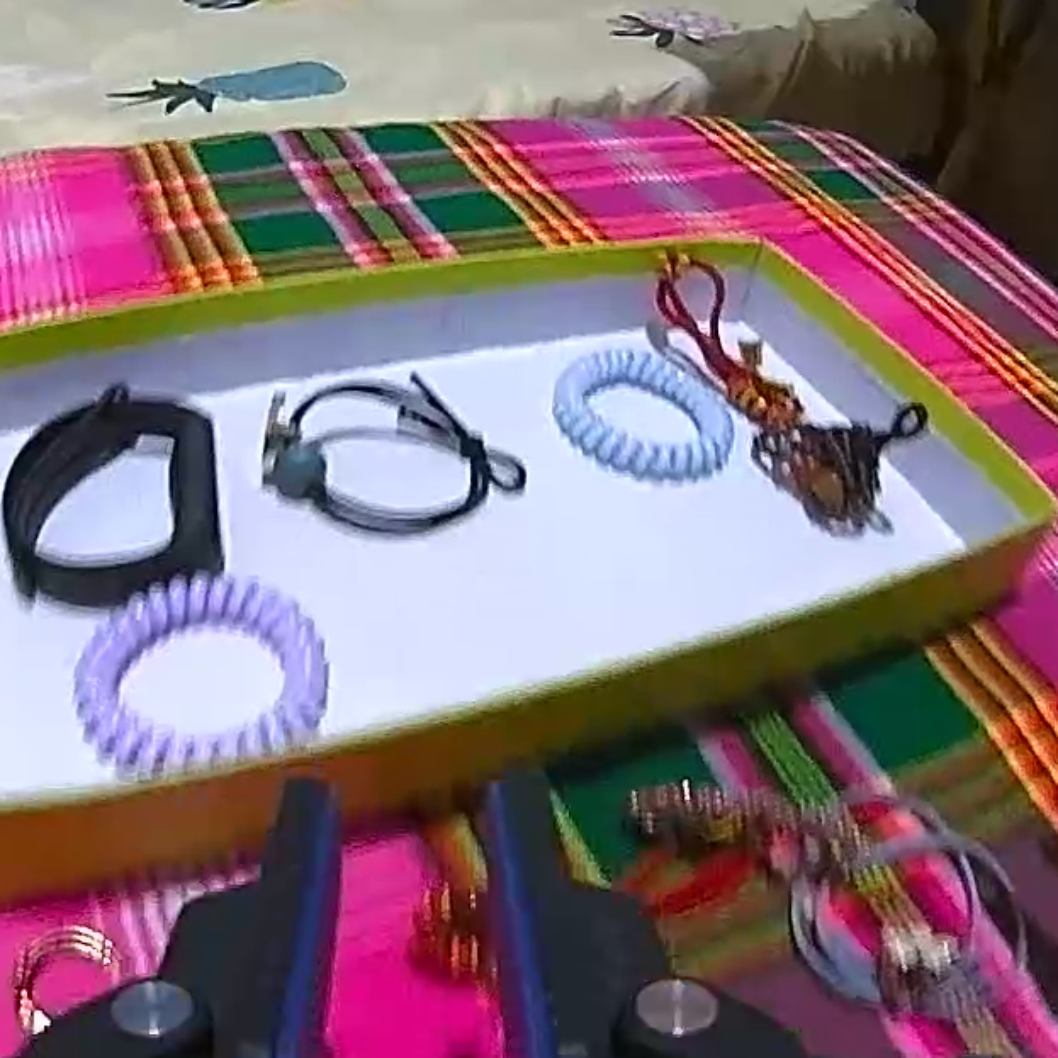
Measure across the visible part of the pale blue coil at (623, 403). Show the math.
Physical span ≈ 5.7 cm
Edges: (560, 372), (733, 459)
Span in the image = √((733 − 560)² + (459 − 372)²) = 194 px
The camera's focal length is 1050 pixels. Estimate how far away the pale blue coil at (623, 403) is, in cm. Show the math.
Distance = focal length × physical span ÷ span in the image = 1050 × 5.7 ÷ 194 = 30.9 cm
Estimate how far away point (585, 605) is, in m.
0.249
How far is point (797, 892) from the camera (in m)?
0.195
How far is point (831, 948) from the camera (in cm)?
18.4
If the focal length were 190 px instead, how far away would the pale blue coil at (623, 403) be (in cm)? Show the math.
Distance = focal length × physical span ÷ span in the image = 190 × 5.7 ÷ 194 = 5.6 cm
